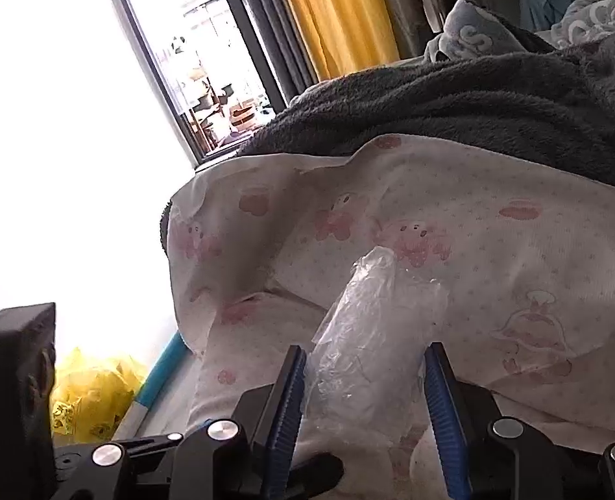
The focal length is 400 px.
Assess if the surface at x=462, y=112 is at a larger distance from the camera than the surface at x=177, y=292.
No
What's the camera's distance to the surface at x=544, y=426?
20.4 cm
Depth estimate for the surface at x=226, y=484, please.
6.7 cm
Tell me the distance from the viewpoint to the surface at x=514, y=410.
22.9 cm
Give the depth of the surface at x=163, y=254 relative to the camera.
180.4 cm
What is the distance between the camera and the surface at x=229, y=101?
314.7 cm
